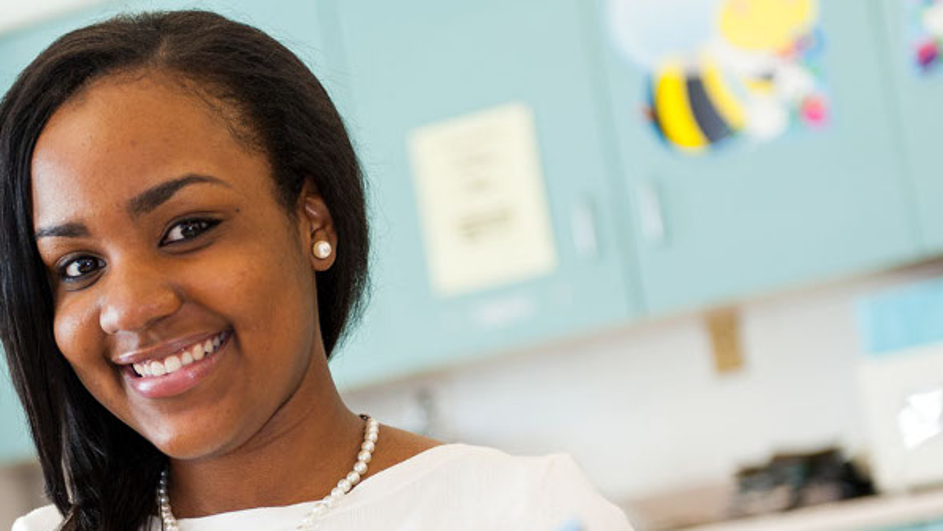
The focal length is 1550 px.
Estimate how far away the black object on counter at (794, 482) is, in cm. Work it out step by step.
Edges: (728, 511), (874, 483)
Actual size ≈ 23.6 cm
Size in pixels = sqrt((874 - 728)^2 + (511 - 483)^2) = 149 px
Depth = focal length * actual size / size in pixels = 1550 * 23.6 / 149 = 245.5 cm
